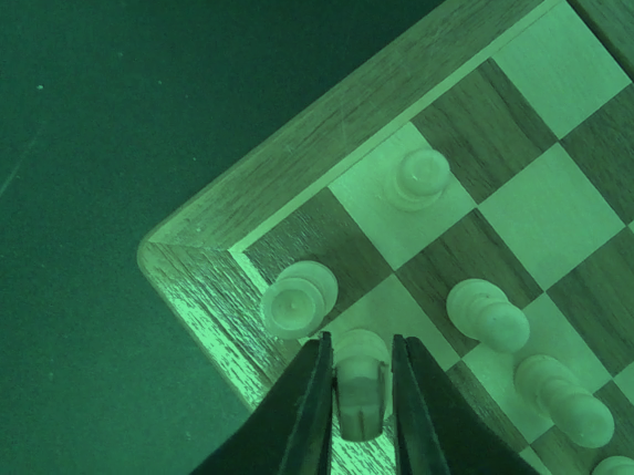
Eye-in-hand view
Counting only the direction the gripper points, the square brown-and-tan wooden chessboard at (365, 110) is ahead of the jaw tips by 5.1 centimetres.
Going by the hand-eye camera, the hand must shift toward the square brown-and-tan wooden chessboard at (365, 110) up.
